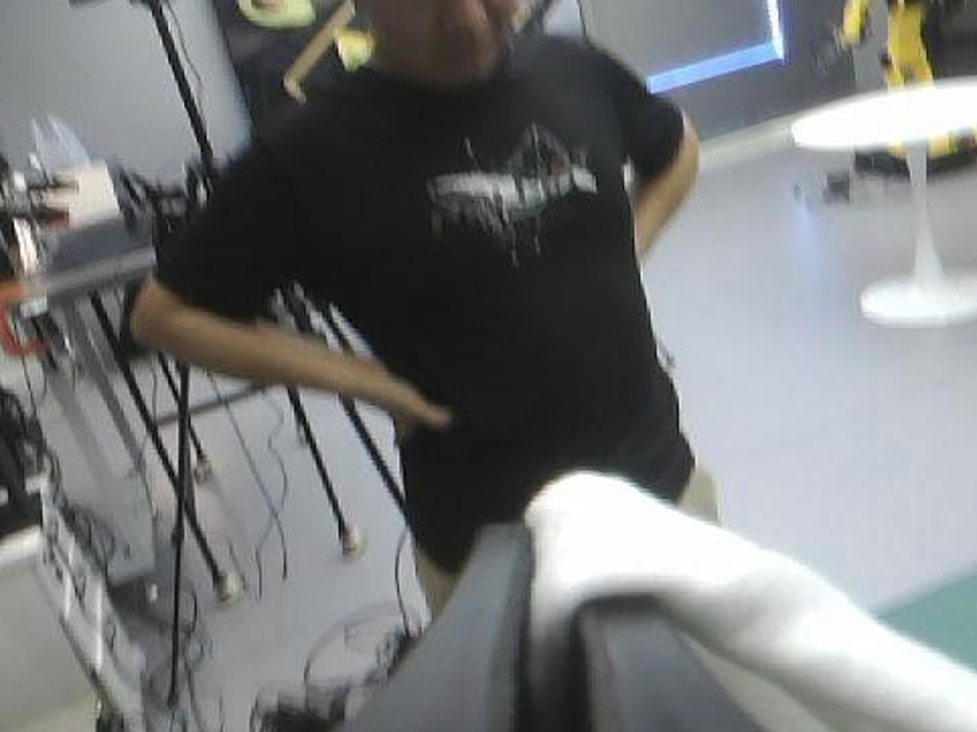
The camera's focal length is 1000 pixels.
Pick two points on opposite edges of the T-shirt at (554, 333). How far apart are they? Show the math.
Actual size ≈ 59.1 cm
Endpoints: (324, 98), (690, 472)
Size in the image = √((690 − 324)² + (472 − 98)²) = 523 px
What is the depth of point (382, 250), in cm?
96.0
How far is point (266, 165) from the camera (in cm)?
94.5
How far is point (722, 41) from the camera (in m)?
4.645
